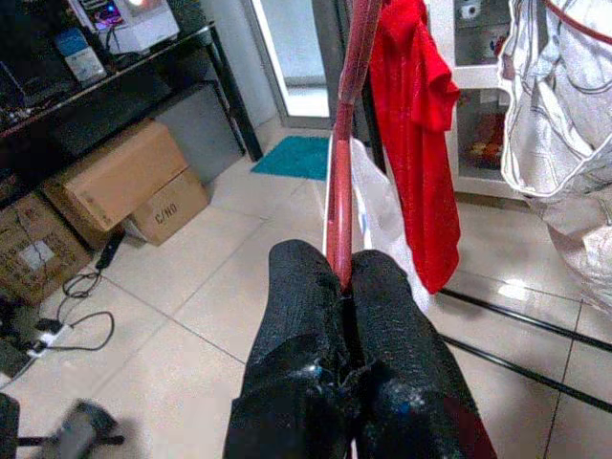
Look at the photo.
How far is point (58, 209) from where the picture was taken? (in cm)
Roughly 162.8cm from the viewpoint.

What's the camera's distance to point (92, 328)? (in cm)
Approximately 144.8cm.

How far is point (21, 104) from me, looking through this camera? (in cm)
130.5cm, roughly.

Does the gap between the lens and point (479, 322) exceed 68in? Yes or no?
No.

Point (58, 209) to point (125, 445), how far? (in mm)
About 1044mm.

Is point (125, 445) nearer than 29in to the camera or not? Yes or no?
No.

